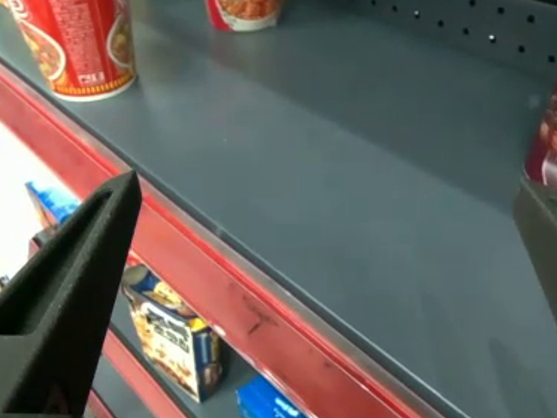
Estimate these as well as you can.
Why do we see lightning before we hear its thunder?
Light travels through air much faster than sound does.
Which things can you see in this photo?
Grey shelves with red front edges, red patterned cups, a dark box with food pictured on it, some blue packages, a dark red item at the right edge, and two black gripper fingers.
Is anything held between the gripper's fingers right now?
No, nothing
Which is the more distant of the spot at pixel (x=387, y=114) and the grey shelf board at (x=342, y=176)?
the spot at pixel (x=387, y=114)
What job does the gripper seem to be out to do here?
Picking or stocking shelf goods
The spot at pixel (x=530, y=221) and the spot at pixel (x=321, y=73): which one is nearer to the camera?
the spot at pixel (x=530, y=221)
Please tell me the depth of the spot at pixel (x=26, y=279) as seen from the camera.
approx. 8.8 cm
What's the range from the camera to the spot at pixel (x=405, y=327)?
approx. 22.2 cm
